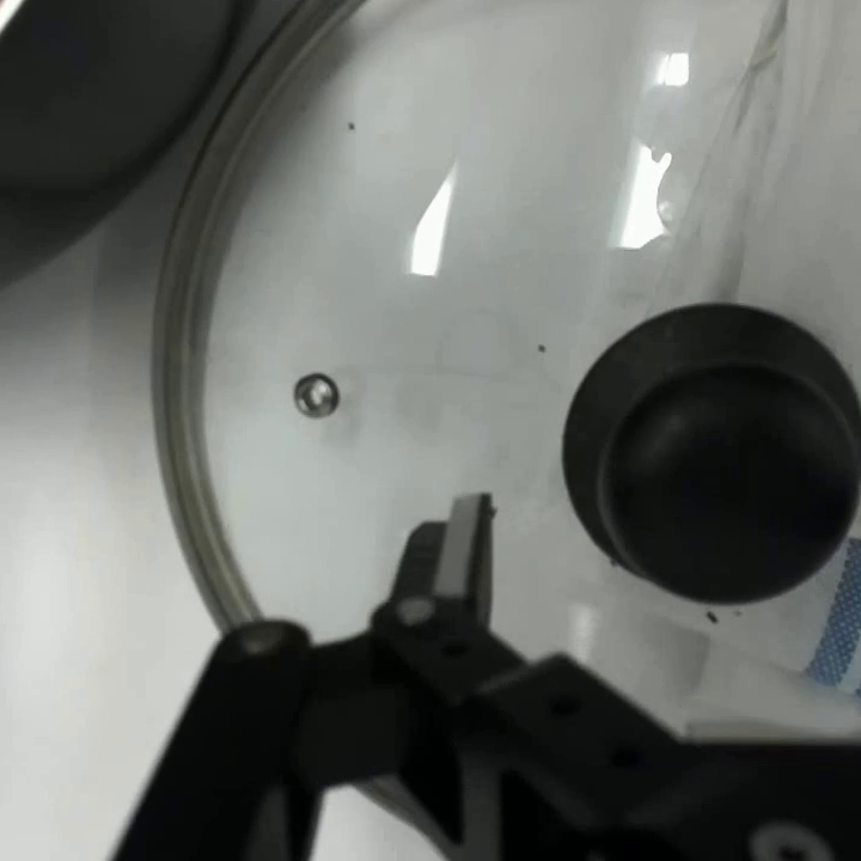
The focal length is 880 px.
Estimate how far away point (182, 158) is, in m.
0.204
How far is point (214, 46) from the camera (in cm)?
18.0
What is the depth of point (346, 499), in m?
0.218
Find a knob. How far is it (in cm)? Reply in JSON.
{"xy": [733, 477], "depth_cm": 16.0}
